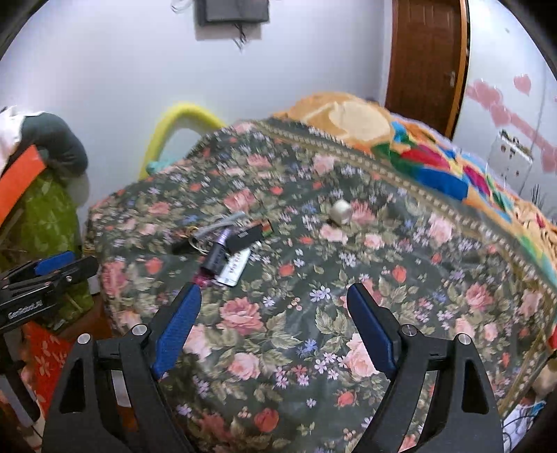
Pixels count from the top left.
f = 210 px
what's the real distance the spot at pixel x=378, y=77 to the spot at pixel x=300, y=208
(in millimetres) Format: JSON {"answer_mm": 2589}
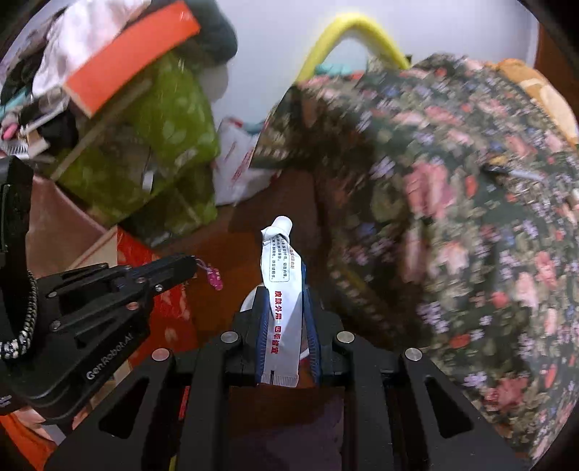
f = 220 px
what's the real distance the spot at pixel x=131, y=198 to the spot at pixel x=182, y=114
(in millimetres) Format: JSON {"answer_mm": 272}
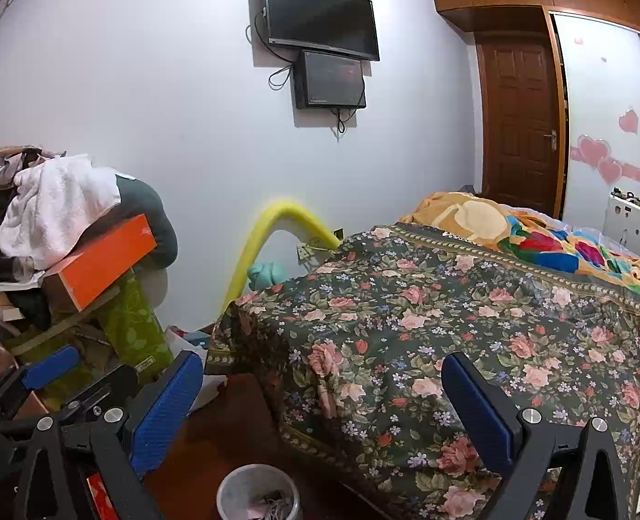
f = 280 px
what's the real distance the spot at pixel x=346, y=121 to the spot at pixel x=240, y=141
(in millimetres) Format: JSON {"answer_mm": 619}
